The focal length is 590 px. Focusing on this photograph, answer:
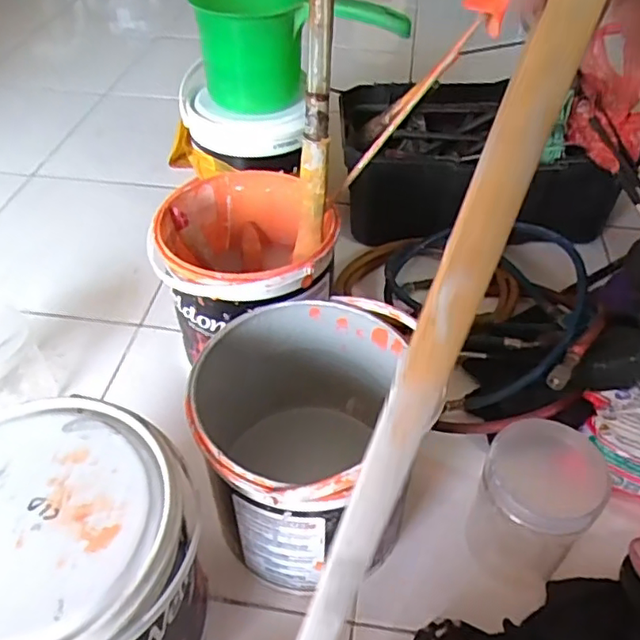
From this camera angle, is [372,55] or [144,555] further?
[372,55]

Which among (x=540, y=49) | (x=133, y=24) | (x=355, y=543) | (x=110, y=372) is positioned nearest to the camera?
(x=540, y=49)

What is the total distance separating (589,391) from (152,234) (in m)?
0.440

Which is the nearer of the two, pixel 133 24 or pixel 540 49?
pixel 540 49

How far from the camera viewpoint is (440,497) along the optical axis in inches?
22.30

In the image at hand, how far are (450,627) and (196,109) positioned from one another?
610 mm

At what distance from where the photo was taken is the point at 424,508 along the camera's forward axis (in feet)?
1.828

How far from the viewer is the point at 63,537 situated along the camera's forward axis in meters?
0.347

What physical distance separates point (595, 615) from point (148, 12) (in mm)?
1740

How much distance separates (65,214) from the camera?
0.917 metres

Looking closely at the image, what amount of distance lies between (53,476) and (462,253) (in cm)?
30.5

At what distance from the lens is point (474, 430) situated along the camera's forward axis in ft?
1.922

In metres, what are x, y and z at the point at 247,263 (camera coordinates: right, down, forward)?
(-0.085, -0.066, 0.695)

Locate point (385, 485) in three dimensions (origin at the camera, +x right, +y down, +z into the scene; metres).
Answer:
(0.025, 0.064, 0.228)

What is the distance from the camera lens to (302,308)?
505 mm

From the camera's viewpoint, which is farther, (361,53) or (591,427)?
(361,53)

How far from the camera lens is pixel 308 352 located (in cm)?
54.1

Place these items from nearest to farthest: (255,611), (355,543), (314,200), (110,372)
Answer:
(355,543) < (255,611) < (314,200) < (110,372)

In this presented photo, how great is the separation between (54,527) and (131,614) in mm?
71

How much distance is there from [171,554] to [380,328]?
9.24 inches

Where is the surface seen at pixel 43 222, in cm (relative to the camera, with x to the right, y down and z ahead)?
(-42.3, -14.9, 90.6)

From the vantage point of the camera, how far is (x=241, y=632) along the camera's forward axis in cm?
48.8

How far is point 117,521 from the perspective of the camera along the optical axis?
0.354 meters
